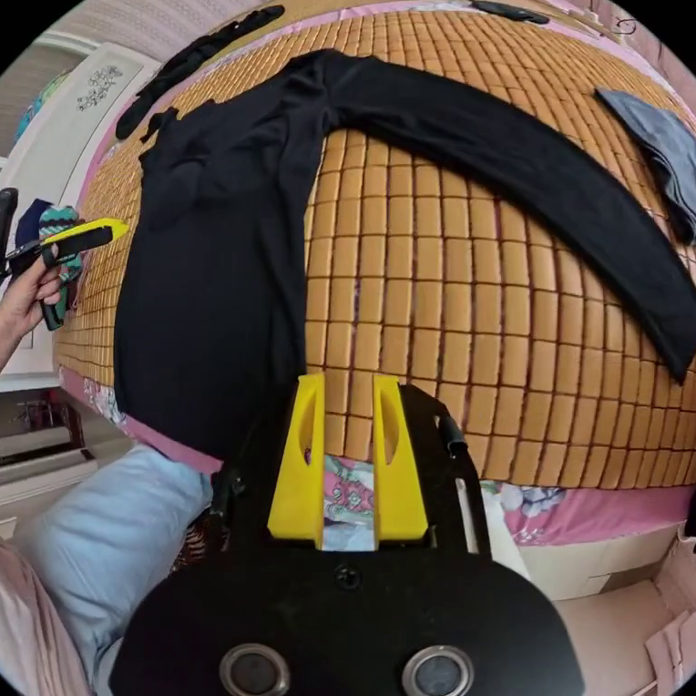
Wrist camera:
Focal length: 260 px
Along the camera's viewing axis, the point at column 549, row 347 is 146 millimeters out.
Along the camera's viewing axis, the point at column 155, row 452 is 299 millimeters out.
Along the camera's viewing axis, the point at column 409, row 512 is 57 millimeters out.
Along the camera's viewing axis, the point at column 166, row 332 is 268 millimeters out.
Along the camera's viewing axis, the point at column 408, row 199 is 185 millimeters out.
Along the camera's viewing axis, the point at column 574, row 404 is 137 millimeters out.
